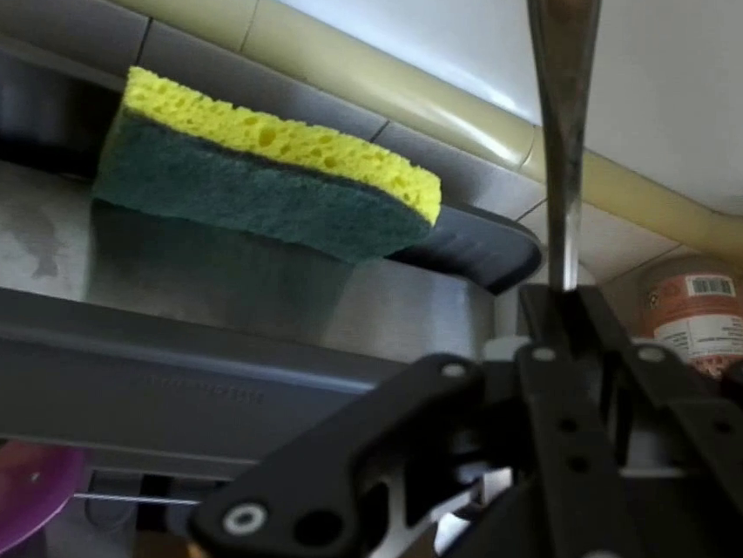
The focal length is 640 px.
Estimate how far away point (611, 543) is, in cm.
7.2
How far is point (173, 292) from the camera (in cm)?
25.2
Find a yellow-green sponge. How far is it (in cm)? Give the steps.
Position in the image: (217, 164)
Edges: (111, 130), (427, 231)
Size in pixels = √((427 - 111)² + (231 - 130)²) = 332 px
True size ≈ 11.2 cm
Depth = focal length × true size / size in pixels = 640 × 11.2 / 332 = 21.6 cm
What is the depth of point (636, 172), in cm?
38.2
